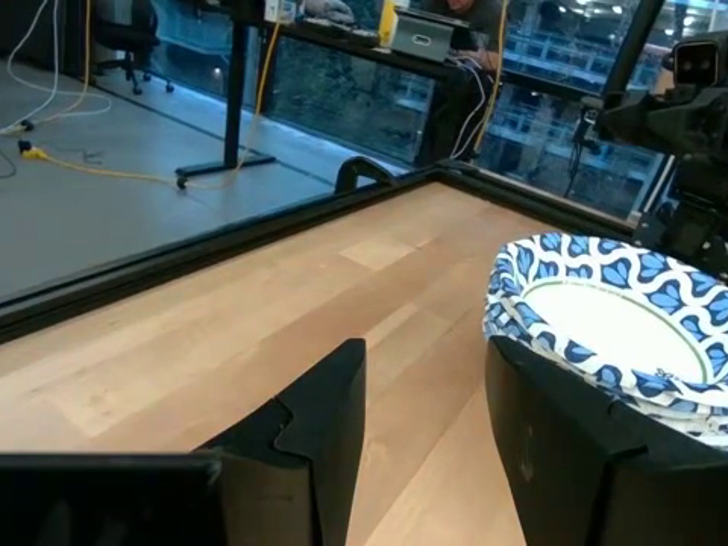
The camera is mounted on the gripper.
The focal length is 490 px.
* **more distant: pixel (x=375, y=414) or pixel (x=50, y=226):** pixel (x=50, y=226)
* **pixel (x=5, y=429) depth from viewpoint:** 0.8 feet
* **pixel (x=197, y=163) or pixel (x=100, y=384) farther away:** pixel (x=197, y=163)
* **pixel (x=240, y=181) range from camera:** 8.9 feet
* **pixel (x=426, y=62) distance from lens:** 5.9 feet
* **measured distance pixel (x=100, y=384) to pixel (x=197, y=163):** 9.0 feet
